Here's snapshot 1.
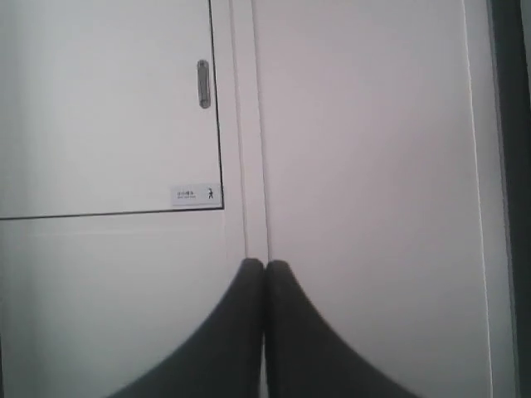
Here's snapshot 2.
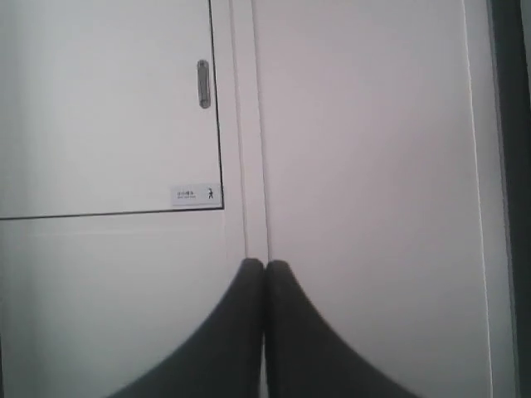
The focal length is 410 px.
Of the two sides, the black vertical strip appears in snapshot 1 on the right.
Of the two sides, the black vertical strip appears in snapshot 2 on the right.
